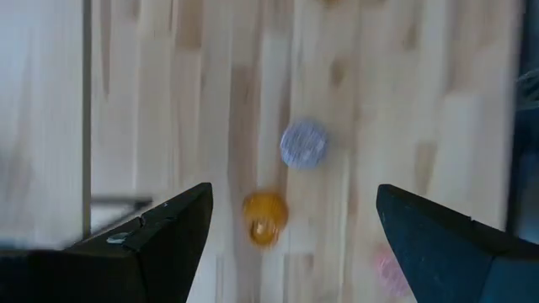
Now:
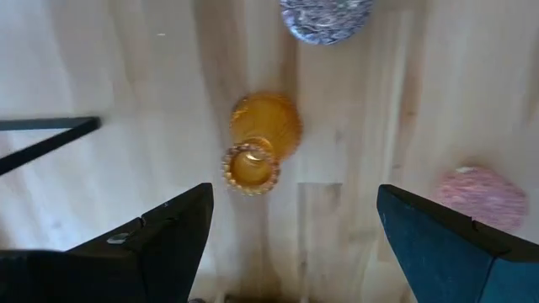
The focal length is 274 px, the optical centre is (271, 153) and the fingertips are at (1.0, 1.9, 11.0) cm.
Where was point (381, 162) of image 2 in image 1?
[339, 239]
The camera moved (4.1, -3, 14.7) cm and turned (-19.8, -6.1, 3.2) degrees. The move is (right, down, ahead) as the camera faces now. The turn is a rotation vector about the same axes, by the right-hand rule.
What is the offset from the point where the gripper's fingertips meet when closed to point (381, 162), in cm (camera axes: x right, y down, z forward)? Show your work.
In image 1: (339, 239)
Lens distortion: small
With the camera's turn undone = (339, 239) rotated by (19.8, 6.1, -3.2) degrees = (369, 138)
Disparity in y = 138 − 162 = -24 px
Pixels from centre = 138 − 153 = -15 px
Depth = (focal length × move down − pixels from centre × move ahead) ÷ disparity = (274 × (-3) − (-15) × 14.7) ÷ (-24) = (-822 − (-220.5)) ÷ (-24) = -601.5 ÷ (-24) = 25.1 cm
Right of the camera = (x − centre x) × depth ÷ focal length = (381 − 271) × 25.1 ÷ 274 = 10.1 cm
Down from the camera = (y − centre y) × depth ÷ focal length = (162 − 153) × 25.1 ÷ 274 = 0.8 cm
From the fingertips = (right, down, depth) − fingertips = (10.1, 0.8, 25.1) − (1.0, 1.9, 11.0) = (9.1, -1.1, 14.1) cm
Would closing now pinch that exact spot? no
